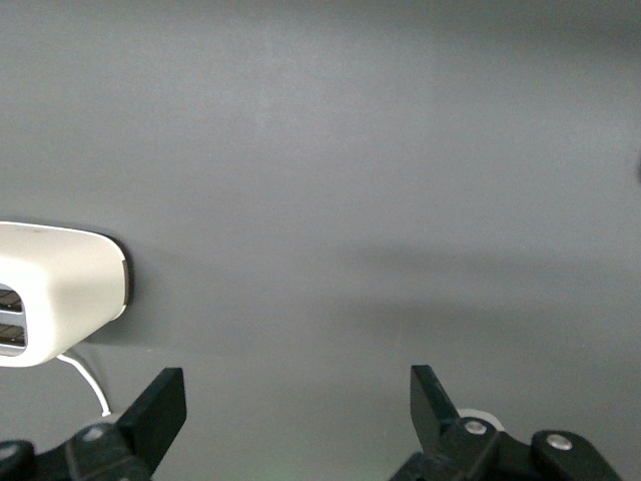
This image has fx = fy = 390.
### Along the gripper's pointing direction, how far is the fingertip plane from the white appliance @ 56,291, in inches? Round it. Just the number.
10

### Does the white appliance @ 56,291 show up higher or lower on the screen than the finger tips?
higher

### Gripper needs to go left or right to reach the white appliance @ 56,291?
left

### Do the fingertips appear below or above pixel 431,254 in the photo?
below

